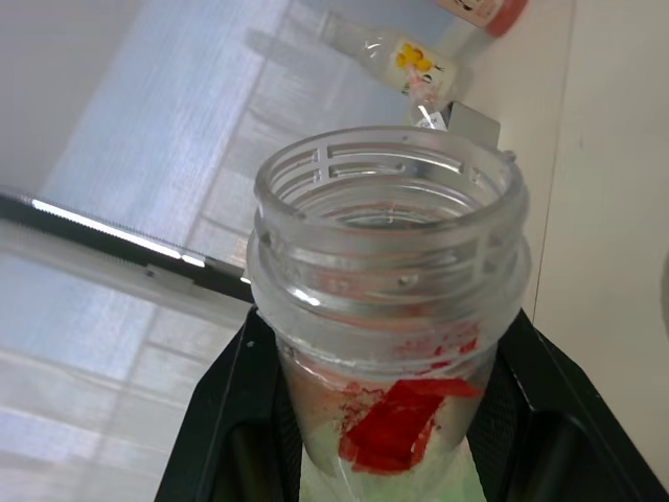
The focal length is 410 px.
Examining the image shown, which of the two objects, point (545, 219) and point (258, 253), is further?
point (545, 219)

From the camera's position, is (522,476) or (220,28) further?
(220,28)

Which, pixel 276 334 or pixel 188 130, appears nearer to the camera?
pixel 276 334

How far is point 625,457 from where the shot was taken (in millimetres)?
55

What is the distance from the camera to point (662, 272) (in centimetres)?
20.0

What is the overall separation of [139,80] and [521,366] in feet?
2.746

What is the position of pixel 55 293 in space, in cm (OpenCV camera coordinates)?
(-45.0, 6.8, 66.0)

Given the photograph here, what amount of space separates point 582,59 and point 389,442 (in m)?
0.368

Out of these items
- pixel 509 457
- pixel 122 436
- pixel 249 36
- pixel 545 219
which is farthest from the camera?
pixel 249 36

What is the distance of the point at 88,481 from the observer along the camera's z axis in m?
0.619

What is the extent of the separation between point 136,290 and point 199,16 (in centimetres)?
52.5

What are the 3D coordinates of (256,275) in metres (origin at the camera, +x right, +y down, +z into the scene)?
(-0.012, 0.004, 0.065)

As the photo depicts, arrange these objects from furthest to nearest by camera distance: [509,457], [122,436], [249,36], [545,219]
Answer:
[249,36]
[122,436]
[545,219]
[509,457]

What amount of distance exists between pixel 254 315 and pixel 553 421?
0.050 meters

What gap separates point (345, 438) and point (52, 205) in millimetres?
776

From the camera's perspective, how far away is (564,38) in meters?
0.353

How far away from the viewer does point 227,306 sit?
732 millimetres

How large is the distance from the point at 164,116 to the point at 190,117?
4.5 centimetres

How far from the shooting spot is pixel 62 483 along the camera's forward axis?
2.002ft

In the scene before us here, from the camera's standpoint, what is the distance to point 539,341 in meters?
0.068

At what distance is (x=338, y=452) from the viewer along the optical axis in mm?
64

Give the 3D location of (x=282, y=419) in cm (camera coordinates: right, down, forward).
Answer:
(-0.8, 2.6, 6.3)

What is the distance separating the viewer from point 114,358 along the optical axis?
66.9 centimetres
